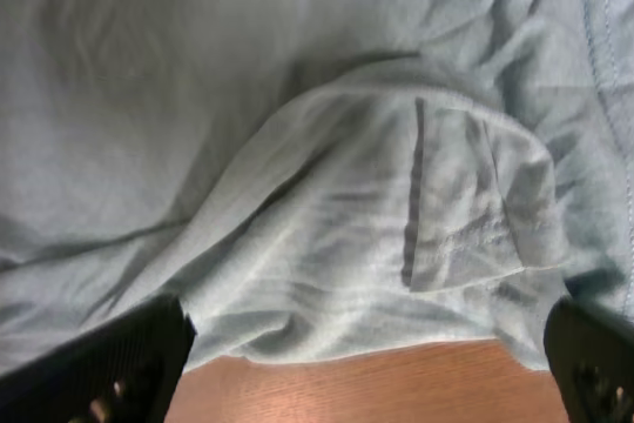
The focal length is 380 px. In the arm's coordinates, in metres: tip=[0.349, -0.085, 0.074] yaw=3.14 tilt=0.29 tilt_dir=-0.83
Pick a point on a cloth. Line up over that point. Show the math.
Cloth: at (355, 168)
Where the gripper would land: (404, 247)
Gap right in the image ≈ -0.023 m
Gap up in the image ≈ 0.036 m
Image right, in the arm's axes = (cos(yaw), sin(yaw)) = (cos(3.14), sin(3.14)) = (-1.000, 0.002)
Image up, in the arm's axes = (-sin(yaw), cos(yaw)) = (-0.002, -1.000)
Move = gap right · image right + gap up · image up = -0.023 · (-1.000, 0.002) + 0.036 · (-0.002, -1.000) = (0.023, -0.036) m
Goal = tip + move = (0.349, -0.085) + (0.023, -0.036) = (0.372, -0.121) m
Length of the move = √(0.023² + (-0.036)²) = 0.043 m
Lined up to begin with (within 0.02 m)? 0.043 ≥ 0.02, so no
